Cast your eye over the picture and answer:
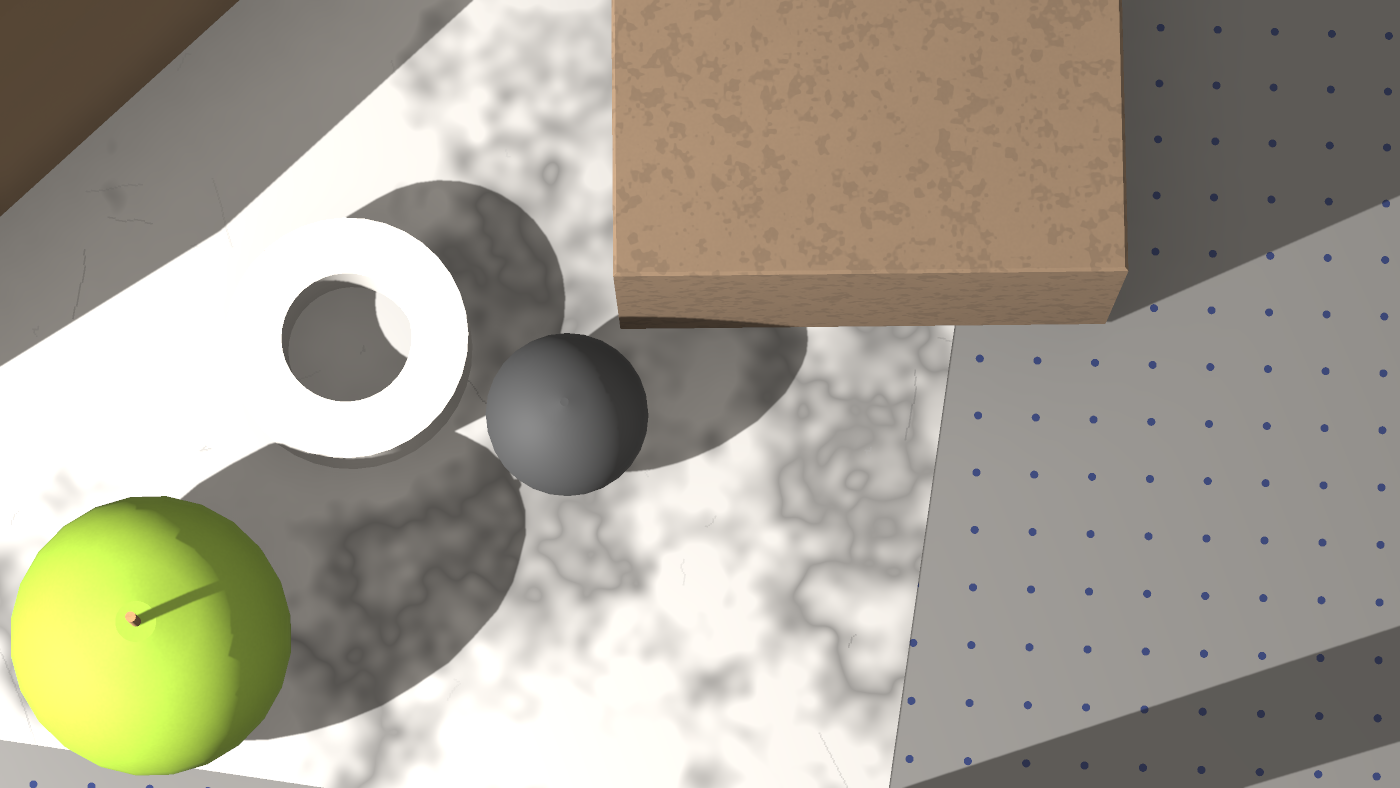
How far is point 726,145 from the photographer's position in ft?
3.777

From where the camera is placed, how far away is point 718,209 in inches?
45.23

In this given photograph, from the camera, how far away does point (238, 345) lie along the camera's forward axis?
1.200 meters

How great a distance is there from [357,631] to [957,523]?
151mm

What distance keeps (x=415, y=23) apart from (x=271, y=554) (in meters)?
0.139

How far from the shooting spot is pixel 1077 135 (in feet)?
3.776

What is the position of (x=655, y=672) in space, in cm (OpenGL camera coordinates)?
(-1.1, -6.9, -120.6)

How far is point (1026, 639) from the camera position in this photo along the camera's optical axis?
120.7 centimetres

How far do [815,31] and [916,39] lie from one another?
2.4 centimetres

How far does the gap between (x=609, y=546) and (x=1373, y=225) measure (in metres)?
0.207

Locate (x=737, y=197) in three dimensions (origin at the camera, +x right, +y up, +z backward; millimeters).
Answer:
(9, 46, -1149)

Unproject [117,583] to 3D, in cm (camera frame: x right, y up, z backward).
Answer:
(-13.7, -4.5, -114.9)

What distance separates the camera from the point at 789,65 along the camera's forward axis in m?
1.154

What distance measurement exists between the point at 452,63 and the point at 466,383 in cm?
8.2

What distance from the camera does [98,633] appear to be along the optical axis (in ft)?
3.764

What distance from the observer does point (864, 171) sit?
3.773 ft

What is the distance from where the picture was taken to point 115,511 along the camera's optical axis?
1166 millimetres

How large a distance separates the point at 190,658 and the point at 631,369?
0.131 metres
